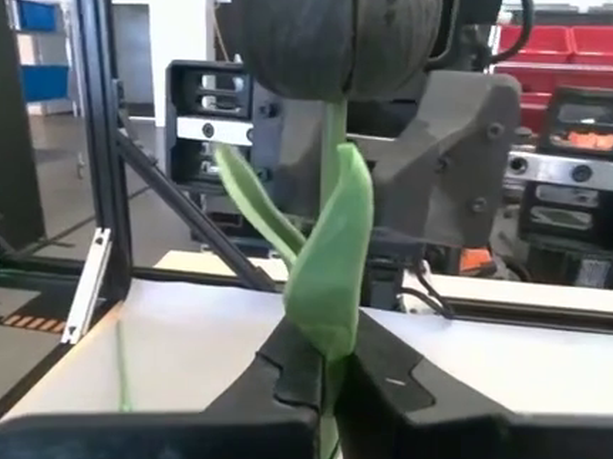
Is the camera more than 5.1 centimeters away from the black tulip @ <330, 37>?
Yep
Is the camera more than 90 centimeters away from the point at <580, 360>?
Nope
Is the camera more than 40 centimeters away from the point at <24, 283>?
Yep
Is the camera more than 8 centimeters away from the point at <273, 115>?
Yep
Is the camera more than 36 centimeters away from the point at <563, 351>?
Yep
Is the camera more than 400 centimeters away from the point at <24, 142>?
Nope
